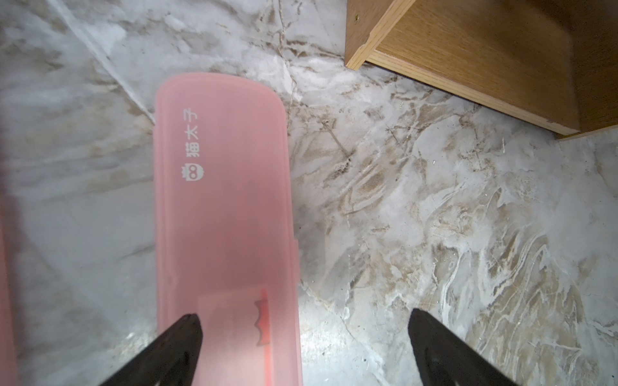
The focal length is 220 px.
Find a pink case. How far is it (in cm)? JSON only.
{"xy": [228, 276], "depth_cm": 12.0}
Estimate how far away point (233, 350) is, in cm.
11.8
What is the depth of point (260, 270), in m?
0.13
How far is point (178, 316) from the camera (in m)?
0.11
